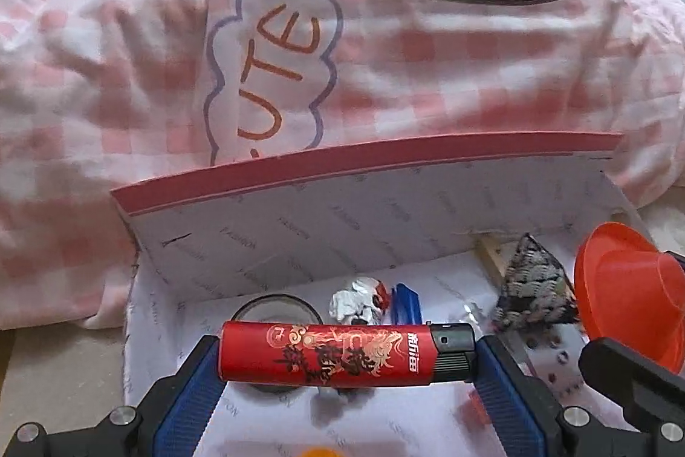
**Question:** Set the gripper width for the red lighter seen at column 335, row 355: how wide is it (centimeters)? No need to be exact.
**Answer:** I'd put it at 2 centimeters.

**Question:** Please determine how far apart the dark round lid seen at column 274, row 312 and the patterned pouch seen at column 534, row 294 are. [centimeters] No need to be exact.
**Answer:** Somewhere around 13 centimeters.

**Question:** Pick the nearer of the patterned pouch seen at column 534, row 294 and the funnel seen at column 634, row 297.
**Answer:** It's the funnel.

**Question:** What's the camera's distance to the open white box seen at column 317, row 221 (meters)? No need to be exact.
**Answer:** Estimated at 0.18 meters.

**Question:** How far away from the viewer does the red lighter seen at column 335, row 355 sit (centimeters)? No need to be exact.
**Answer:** That's 10 centimeters.

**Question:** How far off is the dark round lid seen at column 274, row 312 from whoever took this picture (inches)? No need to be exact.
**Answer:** Looks like 7 inches.

